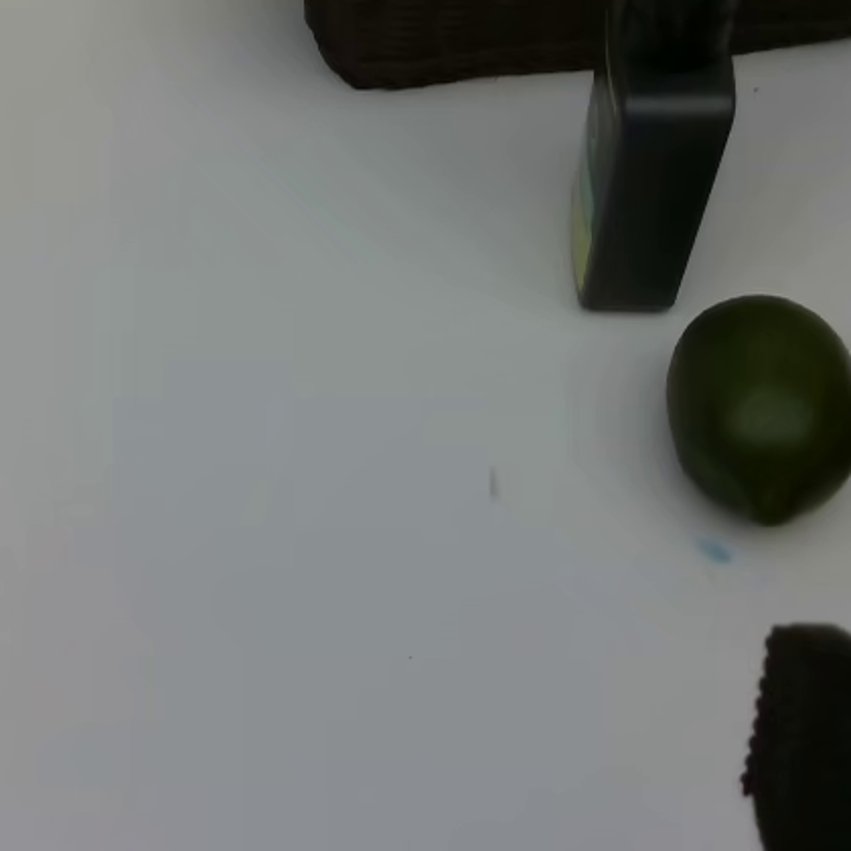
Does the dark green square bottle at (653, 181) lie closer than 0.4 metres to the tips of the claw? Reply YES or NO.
YES

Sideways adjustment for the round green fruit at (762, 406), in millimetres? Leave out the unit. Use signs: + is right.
134

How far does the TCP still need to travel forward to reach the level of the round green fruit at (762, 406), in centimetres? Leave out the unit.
23.2

